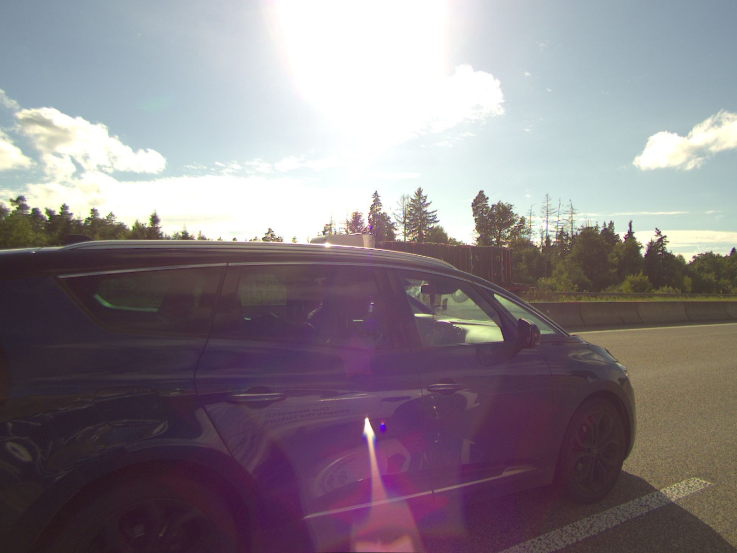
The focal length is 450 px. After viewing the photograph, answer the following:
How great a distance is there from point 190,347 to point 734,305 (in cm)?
2720

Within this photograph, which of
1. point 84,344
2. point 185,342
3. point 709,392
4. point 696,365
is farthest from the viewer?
point 696,365

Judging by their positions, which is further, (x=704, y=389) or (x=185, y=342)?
(x=704, y=389)

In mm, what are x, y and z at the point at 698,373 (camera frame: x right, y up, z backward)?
(5453, -1541, -7485)

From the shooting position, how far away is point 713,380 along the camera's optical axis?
6.85m

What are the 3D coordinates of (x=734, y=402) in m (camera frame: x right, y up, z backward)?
(4.61, -1.52, -5.70)

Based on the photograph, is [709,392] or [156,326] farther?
[709,392]

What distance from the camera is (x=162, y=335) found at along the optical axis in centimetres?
185

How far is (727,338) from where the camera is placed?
39.3 ft

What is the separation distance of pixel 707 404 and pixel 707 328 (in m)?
11.4

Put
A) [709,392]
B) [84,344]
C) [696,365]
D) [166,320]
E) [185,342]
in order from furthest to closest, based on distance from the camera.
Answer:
[696,365] > [709,392] > [84,344] > [166,320] > [185,342]

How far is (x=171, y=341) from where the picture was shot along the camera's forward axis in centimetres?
181

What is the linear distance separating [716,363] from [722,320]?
1222 cm

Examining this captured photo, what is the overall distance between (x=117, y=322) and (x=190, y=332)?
1.06 meters

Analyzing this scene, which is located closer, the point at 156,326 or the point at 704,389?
the point at 156,326

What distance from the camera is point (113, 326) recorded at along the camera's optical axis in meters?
2.61

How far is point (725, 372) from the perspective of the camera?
759cm

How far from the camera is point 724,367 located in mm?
7917

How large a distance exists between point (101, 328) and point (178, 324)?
94cm

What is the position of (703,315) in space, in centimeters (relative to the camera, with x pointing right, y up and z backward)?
(1472, -166, -1994)

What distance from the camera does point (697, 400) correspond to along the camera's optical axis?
5.68 m

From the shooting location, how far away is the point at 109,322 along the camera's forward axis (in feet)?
8.61

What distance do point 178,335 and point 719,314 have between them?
25.6m
